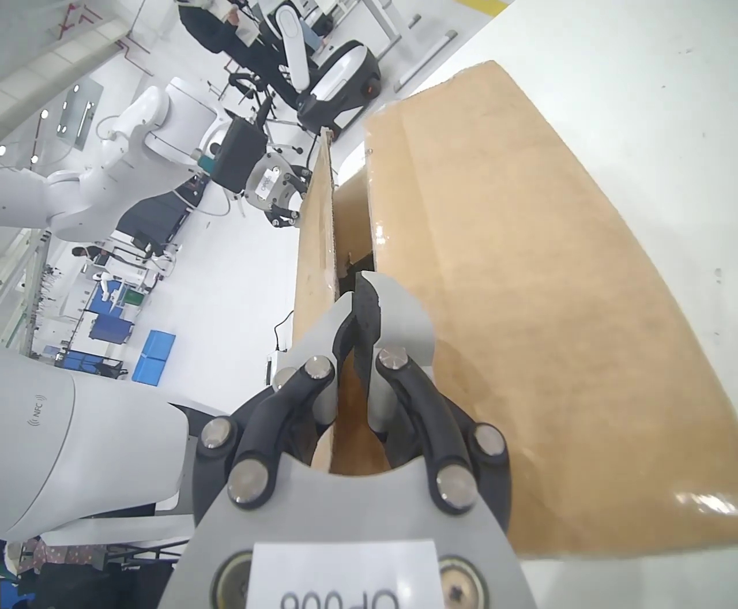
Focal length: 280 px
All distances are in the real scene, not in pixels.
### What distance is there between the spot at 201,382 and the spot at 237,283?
roughly 858 mm

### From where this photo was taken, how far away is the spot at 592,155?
roughly 286 mm

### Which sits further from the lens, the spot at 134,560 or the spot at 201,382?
the spot at 201,382

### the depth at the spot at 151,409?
roughly 417 mm

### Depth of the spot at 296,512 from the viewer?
roughly 53 mm

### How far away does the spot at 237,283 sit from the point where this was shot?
roughly 2427 mm

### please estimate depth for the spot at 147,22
roughly 4187 mm

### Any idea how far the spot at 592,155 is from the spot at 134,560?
roughly 2001 mm

